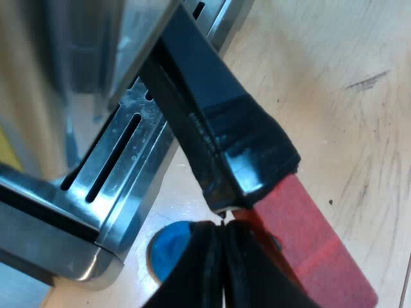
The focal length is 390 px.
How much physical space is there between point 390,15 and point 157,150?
1.159 feet

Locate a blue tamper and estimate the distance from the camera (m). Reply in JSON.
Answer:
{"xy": [168, 247], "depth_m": 0.274}

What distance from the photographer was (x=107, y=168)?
0.779 feet

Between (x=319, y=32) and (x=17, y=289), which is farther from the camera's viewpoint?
(x=319, y=32)

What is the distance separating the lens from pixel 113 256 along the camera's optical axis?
228 mm

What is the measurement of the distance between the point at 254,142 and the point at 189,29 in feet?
0.133

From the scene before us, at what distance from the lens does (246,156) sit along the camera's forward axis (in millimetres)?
110

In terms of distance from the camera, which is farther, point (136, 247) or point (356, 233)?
point (356, 233)

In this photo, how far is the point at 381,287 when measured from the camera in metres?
0.339

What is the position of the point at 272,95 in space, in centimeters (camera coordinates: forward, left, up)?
(36.6, -5.8, 6.4)

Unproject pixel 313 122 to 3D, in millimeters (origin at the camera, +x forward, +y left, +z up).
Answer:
(371, -98, 39)

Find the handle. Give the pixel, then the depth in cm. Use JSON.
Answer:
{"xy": [212, 122], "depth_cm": 11.0}

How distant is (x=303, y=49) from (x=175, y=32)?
0.307m

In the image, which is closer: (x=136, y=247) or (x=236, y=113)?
(x=236, y=113)

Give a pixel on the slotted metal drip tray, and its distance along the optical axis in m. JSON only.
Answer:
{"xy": [122, 160], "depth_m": 0.242}

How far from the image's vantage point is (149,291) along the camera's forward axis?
0.912ft

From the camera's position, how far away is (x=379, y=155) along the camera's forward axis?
0.382 m

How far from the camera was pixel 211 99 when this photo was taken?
4.40 inches

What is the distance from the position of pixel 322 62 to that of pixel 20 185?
1.005ft

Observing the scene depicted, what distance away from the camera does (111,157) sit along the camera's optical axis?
24.0 centimetres
